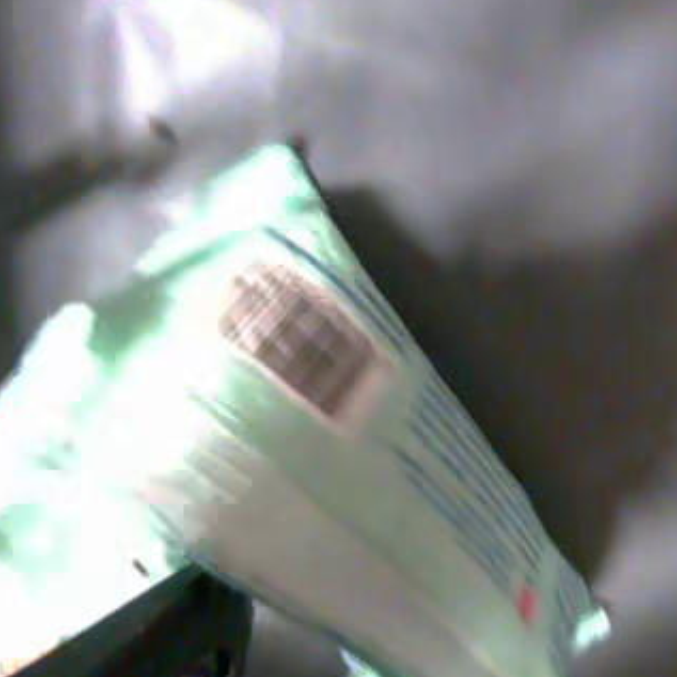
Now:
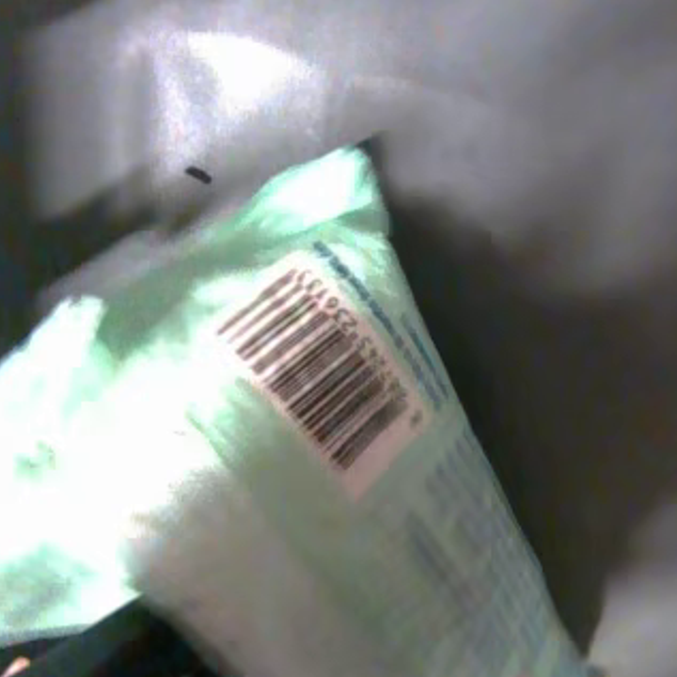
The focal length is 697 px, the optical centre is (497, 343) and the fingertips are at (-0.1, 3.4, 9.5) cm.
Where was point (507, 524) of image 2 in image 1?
[487, 455]
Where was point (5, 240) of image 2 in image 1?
out of view
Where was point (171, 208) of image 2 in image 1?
[139, 162]
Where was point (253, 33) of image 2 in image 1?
out of view
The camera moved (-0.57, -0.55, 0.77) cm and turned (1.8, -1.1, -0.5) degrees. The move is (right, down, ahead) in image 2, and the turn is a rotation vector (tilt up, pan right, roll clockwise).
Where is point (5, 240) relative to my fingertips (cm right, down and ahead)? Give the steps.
In image 1: out of view, so can't triangulate
Depth ≈ 9.6 cm
Right of the camera = (x - centre x) · depth / focal length = (5 - 497) · 9.6 / 697 = -6.8 cm
Down from the camera = (y - centre y) · depth / focal length = (240 - 343) · 9.6 / 697 = -1.4 cm
From the fingertips = (right, down, depth) - fingertips = (-6.8, -1.4, 9.6) - (-0.1, 3.4, 9.5) = (-6.7, -4.8, 0.1) cm
Would the fingertips close on that exact spot? no
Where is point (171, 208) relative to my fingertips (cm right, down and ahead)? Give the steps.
In image 1: (139, 162)
Lens distortion: small
With the camera's turn undone = (139, 162) rotated by (-1.8, 1.1, 0.5) degrees = (160, 184)
Disparity in y = 184 - 208 = -24 px
Pixels from centre = 184 - 343 = -159 px
Depth = (focal length · move down - pixels from centre · move ahead) / disparity = (697 · (-0.55) - (-159) · 0.77) / (-24) = (-383.35 - (-122.43)) / (-24) = -260.92 / (-24) = 10.9 cm
Right of the camera = (x - centre x) · depth / focal length = (171 - 497) · 10.9 / 697 = -5.1 cm
Down from the camera = (y - centre y) · depth / focal length = (208 - 343) · 10.9 / 697 = -2.1 cm
From the fingertips = (right, down, depth) - fingertips = (-5.1, -2.1, 10.9) - (-0.1, 3.4, 9.5) = (-5.0, -5.5, 1.4) cm
Would the fingertips close on that exact spot? no
